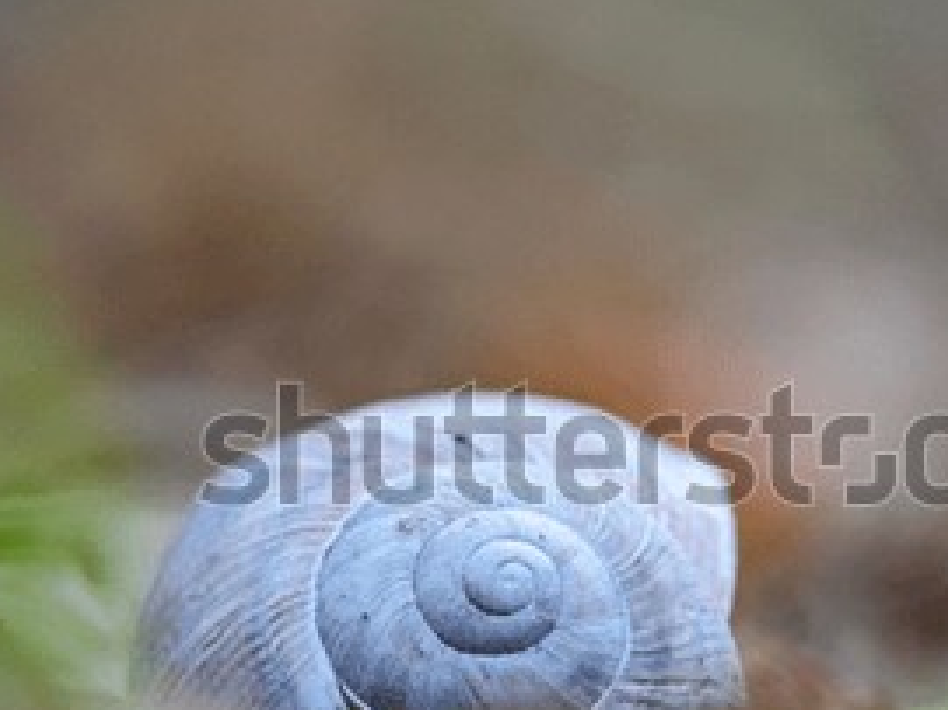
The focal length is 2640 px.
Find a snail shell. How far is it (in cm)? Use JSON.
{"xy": [453, 603], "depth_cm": 15.4}
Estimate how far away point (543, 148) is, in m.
0.161
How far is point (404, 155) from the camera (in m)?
0.161
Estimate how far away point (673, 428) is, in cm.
16.0
